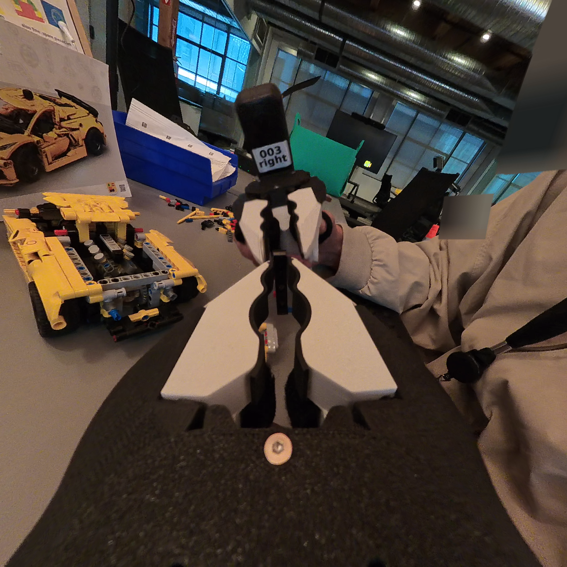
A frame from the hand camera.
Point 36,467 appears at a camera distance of 13.0 centimetres.
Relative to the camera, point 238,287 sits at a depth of 10.6 centimetres.
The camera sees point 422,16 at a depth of 353.1 centimetres.
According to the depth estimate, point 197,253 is 36.5 centimetres from the camera.
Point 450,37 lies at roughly 364.5 centimetres from the camera.
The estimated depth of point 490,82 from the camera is 384.6 centimetres.
